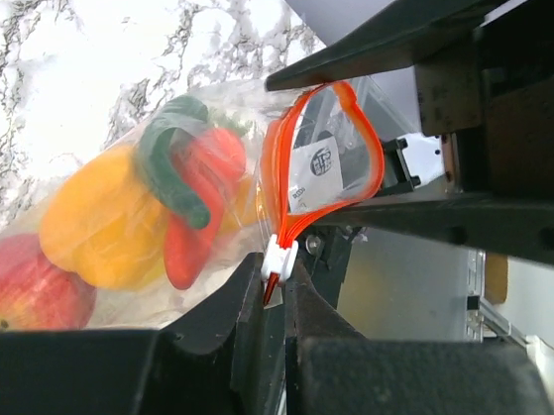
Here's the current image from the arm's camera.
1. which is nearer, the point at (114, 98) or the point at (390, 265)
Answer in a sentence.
The point at (114, 98) is in front.
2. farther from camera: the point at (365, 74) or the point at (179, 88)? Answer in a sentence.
The point at (179, 88) lies farther out.
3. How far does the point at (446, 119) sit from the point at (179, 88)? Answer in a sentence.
They're about 13.8 inches apart.
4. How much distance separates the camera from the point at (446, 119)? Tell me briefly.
7.0 inches.
